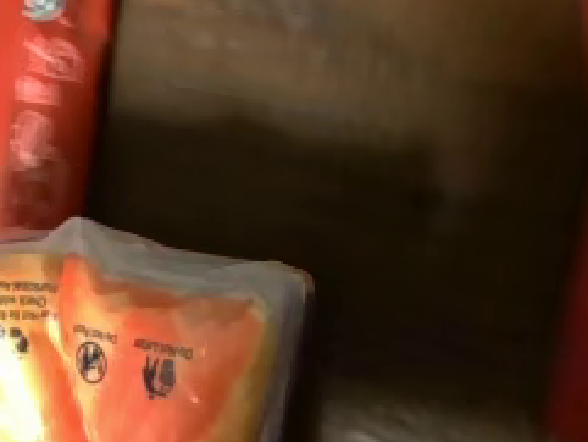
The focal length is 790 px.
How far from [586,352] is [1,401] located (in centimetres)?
6.2

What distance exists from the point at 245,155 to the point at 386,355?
35 millimetres

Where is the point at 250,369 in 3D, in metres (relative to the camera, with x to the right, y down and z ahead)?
(-0.005, 0.015, 0.079)

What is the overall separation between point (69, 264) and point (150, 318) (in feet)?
0.040

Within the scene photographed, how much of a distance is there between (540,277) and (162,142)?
55 mm

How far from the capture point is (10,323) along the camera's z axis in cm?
8.5

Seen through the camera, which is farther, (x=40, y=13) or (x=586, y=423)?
(x=40, y=13)

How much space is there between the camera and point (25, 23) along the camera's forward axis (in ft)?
0.364

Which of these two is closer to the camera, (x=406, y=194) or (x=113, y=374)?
(x=113, y=374)

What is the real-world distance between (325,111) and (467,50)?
0.76 inches

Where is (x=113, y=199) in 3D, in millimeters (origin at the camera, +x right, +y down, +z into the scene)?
(-28, -3, 119)

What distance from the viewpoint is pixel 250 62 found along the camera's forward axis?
114 mm

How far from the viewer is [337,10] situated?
11.1 centimetres

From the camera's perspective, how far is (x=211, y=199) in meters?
0.117

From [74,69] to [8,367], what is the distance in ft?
0.155

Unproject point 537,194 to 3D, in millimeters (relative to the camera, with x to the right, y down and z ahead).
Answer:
(30, -3, 108)

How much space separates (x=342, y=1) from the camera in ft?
0.364

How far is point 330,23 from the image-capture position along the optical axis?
4.39 inches

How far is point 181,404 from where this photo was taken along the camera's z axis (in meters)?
0.079

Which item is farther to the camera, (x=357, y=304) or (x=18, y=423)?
(x=357, y=304)

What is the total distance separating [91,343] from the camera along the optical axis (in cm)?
8.1
